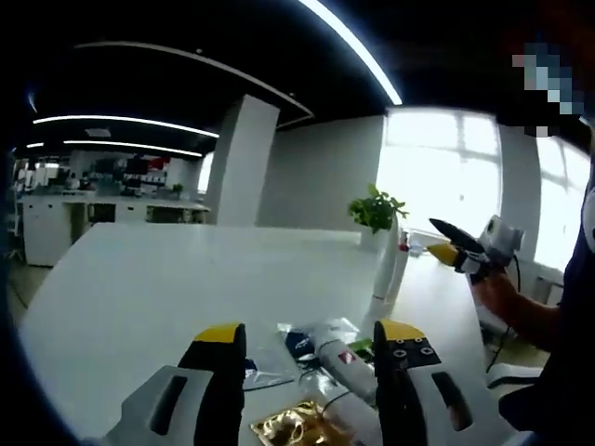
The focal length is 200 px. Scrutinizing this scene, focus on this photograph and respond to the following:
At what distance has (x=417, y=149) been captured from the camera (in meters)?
2.133

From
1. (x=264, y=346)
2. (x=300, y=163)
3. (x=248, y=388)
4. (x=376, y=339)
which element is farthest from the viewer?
(x=300, y=163)

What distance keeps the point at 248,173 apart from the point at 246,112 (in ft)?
3.340

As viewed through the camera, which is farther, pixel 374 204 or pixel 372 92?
pixel 372 92

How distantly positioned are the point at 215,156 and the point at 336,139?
200.6 cm

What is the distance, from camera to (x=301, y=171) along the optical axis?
328.4cm

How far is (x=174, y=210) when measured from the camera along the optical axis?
89.80 inches

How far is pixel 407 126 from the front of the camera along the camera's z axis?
2185 mm

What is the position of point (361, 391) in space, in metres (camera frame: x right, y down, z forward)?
(0.046, 0.135, 0.122)

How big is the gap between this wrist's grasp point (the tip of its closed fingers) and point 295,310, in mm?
202

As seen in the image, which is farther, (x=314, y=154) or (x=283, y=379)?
(x=314, y=154)

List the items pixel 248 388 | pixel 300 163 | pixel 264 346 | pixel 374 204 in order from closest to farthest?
pixel 248 388 < pixel 264 346 < pixel 374 204 < pixel 300 163

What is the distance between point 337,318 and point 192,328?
225 mm

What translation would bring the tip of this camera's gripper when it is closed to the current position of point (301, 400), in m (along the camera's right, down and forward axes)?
(-0.002, 0.106, 0.010)

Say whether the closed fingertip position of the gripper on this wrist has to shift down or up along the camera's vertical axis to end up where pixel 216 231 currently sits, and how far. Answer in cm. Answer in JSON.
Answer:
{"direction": "up", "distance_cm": 5.4}

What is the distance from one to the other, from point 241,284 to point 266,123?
3.267 m

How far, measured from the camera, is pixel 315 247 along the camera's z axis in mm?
876

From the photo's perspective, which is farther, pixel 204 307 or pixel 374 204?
pixel 374 204

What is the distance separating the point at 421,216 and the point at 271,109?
2.913m

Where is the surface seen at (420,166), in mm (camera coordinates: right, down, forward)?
(1468, -849, 2131)

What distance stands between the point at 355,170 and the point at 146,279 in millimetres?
2822

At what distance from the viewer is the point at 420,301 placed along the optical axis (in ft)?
1.322

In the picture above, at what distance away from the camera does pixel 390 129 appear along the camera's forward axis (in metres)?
2.358

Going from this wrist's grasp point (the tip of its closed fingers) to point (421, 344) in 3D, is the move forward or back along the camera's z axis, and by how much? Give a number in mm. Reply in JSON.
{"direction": "back", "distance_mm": 54}

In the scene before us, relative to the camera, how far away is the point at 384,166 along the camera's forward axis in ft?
8.037

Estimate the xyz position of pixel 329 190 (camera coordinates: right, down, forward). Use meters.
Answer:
(0.351, -0.654, 2.965)

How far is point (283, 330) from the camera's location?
244 millimetres
